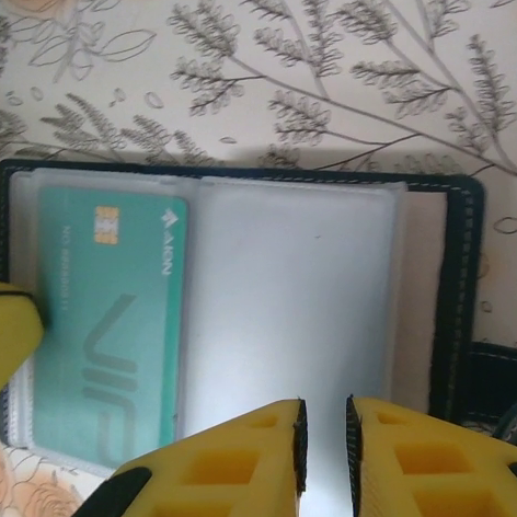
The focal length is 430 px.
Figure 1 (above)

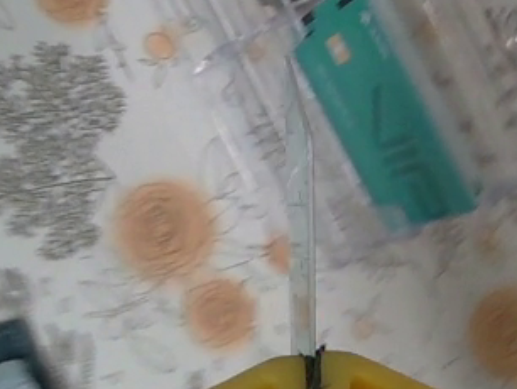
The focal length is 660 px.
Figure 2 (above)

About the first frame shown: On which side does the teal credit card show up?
left
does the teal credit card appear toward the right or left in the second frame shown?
right
